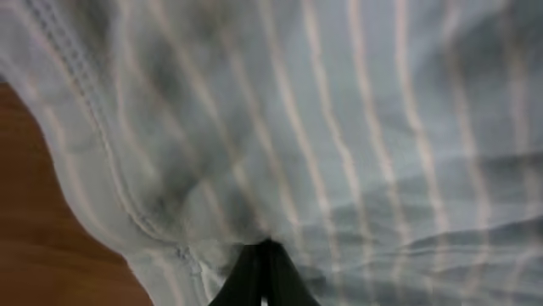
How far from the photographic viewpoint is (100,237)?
0.357 ft

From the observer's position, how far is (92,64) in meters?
0.076

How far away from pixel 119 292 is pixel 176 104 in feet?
0.339

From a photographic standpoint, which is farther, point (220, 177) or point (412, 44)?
point (220, 177)

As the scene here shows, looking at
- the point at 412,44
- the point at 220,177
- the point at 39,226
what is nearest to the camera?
the point at 412,44

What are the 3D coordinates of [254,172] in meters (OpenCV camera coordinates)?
(-0.005, 0.006, 0.085)

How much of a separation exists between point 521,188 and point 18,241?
0.189 m

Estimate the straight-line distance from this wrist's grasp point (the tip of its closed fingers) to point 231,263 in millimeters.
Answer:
17

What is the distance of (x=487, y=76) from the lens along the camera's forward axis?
63 millimetres

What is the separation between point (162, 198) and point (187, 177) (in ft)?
0.045

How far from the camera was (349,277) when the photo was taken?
96 millimetres

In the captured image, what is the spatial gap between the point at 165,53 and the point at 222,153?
1.25 inches

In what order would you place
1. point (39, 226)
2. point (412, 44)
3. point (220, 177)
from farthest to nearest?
point (39, 226) → point (220, 177) → point (412, 44)

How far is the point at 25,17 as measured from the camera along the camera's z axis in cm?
7.5

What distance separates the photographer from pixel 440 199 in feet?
0.254

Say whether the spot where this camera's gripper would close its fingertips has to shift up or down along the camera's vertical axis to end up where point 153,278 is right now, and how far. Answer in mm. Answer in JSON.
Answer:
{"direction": "down", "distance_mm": 20}

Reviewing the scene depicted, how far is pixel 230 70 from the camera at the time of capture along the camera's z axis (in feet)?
0.236

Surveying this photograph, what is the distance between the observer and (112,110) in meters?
0.082

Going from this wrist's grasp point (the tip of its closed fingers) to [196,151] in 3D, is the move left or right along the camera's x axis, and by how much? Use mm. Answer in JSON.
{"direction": "left", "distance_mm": 22}

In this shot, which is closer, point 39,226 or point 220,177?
point 220,177

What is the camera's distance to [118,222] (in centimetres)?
10.4

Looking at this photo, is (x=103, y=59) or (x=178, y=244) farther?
(x=178, y=244)

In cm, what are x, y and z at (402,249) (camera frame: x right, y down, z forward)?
(4.2, 3.1, 8.7)

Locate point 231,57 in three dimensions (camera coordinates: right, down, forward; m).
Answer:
(-0.010, -0.024, 0.070)

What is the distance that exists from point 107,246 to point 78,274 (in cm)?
2.9

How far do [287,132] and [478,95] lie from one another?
0.047 m

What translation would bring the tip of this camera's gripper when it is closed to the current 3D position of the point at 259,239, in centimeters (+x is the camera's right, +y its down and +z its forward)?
(-0.3, -0.5, 0.0)
